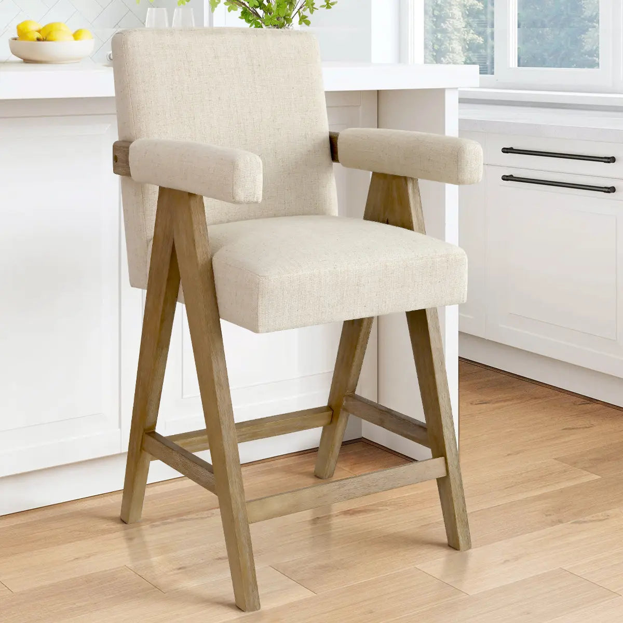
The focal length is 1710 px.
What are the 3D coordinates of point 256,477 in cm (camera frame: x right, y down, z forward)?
(-14, 42, 432)

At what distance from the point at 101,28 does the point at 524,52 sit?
2113mm

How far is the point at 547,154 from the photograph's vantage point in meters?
5.46

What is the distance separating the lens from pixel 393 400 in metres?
4.68

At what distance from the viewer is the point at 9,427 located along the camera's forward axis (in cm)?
385

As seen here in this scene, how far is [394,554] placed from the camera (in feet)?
11.7

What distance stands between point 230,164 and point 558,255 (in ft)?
9.51

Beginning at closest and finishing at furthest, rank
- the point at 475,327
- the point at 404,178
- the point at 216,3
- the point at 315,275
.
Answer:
the point at 315,275 → the point at 404,178 → the point at 216,3 → the point at 475,327

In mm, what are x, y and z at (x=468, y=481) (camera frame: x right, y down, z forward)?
(392, 424, 4269)

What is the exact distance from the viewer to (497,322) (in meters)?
6.04

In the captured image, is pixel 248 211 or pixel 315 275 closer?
pixel 315 275

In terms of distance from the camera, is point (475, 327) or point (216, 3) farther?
point (475, 327)

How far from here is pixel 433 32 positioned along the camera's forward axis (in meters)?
7.92

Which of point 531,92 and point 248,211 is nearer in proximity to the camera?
point 248,211

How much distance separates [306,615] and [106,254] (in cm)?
117

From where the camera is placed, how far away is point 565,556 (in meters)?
3.53

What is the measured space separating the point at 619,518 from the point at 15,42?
72.3 inches

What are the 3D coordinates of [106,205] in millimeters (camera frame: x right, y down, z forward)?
(-468, -242, 3911)

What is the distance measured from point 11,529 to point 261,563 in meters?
0.65

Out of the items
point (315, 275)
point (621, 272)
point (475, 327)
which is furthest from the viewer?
point (475, 327)

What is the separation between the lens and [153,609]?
3170mm

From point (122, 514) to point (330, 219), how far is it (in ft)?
2.77

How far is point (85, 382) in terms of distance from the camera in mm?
3989
